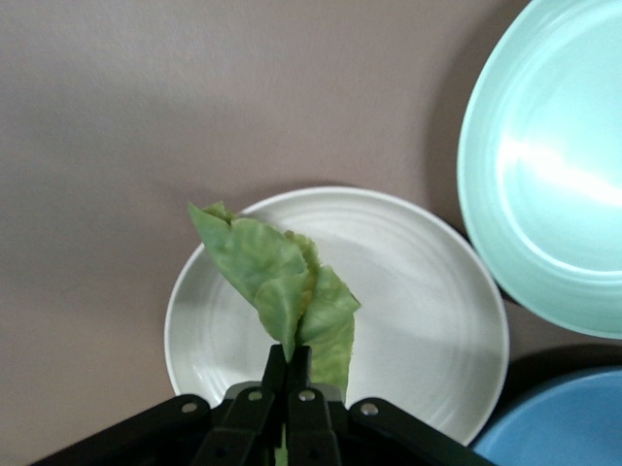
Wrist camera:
Query: In three-dimensional space, how far apart are the lettuce located at <283, 285> and the point at <417, 316>? Measure in mm.
Result: 105 mm
Query: Give me the range from the camera to the point at <328, 154>. Measure in mm.
Result: 216 mm
Query: how much behind the lettuce located at <283, 285> is the point at <539, 221>
Measure in mm.
Result: 50 mm
Query: How much further away from here is the point at <140, 370> than the point at <601, 199>? Measure in mm.
Result: 55 mm
Query: What is the depth value of the point at <581, 183>? Measure in mm.
Result: 200 mm
